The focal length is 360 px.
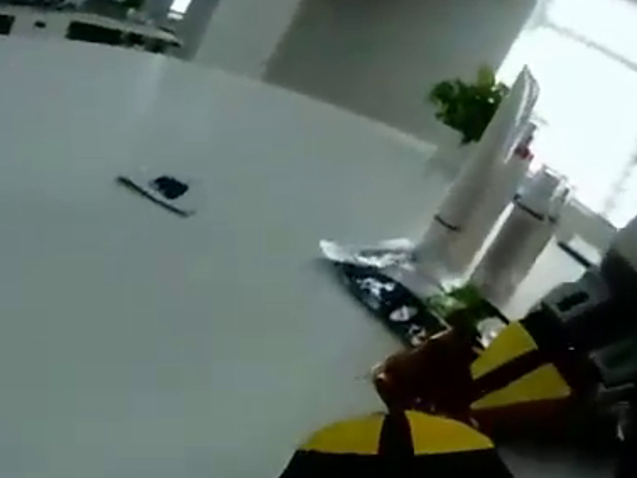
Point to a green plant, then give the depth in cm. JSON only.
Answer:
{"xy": [467, 102], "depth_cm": 96.6}

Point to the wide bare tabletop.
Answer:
[70, 330]

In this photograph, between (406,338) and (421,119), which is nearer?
(406,338)

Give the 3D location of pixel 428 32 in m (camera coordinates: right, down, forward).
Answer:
(0.844, -1.761, 2.571)

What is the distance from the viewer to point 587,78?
1803mm

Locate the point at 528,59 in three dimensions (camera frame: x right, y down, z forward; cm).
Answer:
(148.1, -136.9, 208.5)

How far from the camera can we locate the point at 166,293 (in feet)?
0.482

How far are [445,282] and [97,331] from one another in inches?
9.37

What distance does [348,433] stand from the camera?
0.301 feet

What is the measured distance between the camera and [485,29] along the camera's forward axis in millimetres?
2247

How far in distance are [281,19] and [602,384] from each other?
3245mm

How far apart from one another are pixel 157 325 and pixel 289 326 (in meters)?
0.061

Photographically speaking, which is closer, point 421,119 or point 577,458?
point 577,458

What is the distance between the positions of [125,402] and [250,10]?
3.090 metres

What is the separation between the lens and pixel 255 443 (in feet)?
0.334

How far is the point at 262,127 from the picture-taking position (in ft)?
1.624

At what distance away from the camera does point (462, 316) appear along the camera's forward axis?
222 mm

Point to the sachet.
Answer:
[416,369]

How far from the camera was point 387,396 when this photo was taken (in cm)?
13.5

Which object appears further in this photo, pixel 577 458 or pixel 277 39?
pixel 277 39
